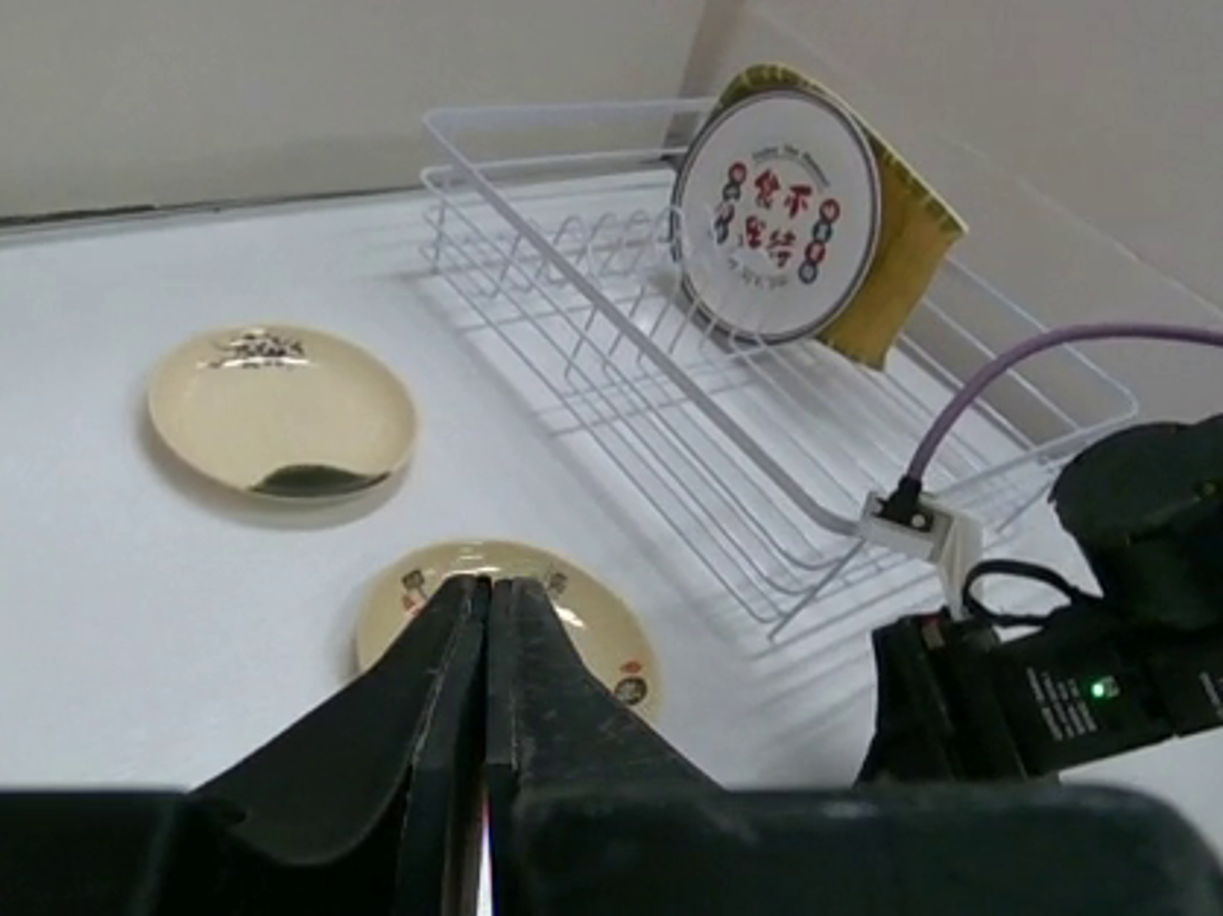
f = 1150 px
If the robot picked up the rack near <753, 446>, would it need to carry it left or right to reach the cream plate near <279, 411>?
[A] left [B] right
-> [A] left
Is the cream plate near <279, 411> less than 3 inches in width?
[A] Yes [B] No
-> [B] No
